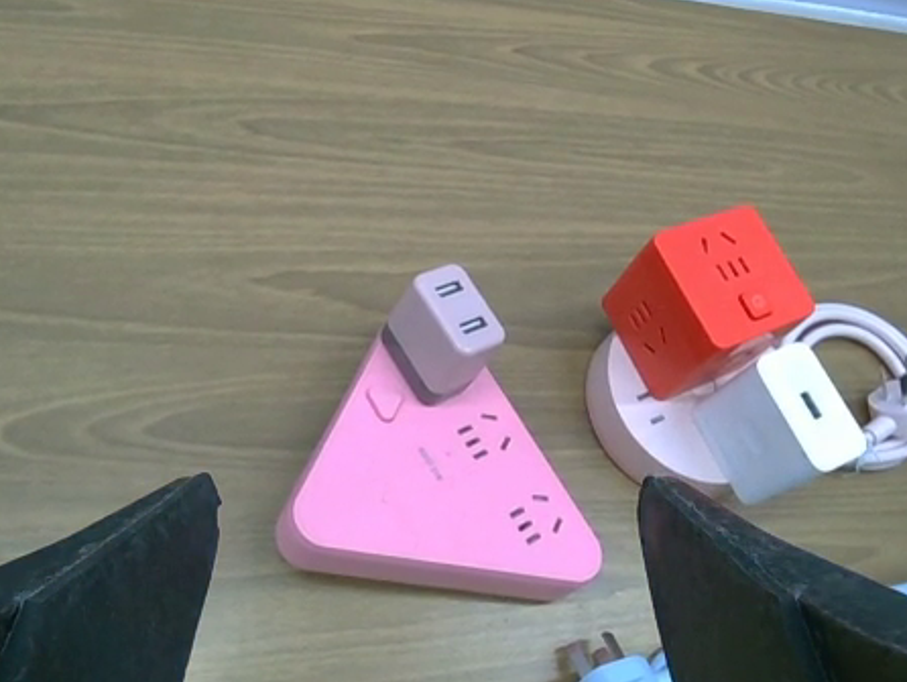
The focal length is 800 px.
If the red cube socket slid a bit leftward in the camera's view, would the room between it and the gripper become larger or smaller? smaller
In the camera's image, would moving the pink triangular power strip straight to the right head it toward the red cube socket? yes
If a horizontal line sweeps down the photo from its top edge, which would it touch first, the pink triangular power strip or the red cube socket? the red cube socket
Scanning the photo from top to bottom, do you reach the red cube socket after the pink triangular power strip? no
